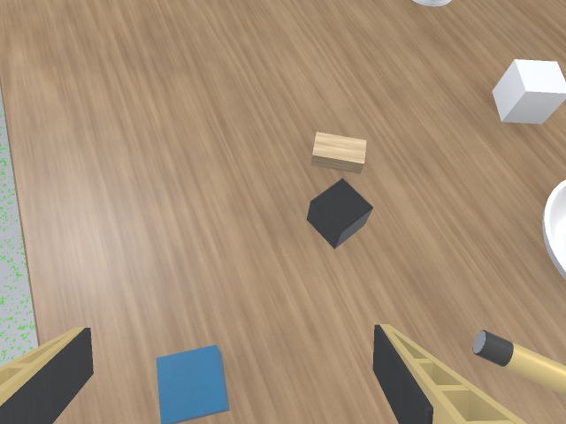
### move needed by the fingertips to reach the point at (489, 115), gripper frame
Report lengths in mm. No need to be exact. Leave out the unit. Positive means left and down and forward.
(-179, -85, 201)

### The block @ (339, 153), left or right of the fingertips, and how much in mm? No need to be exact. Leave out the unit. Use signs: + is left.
-56

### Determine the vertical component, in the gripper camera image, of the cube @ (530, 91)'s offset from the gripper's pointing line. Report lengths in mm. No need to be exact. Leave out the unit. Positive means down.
-98

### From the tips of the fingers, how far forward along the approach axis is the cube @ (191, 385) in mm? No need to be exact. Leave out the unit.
63

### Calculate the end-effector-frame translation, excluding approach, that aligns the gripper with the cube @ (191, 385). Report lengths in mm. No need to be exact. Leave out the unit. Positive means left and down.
(26, 50)

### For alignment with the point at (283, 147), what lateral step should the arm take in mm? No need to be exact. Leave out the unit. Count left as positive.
-20

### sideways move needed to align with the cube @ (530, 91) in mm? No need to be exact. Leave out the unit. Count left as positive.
-190

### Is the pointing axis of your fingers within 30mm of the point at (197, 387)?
no

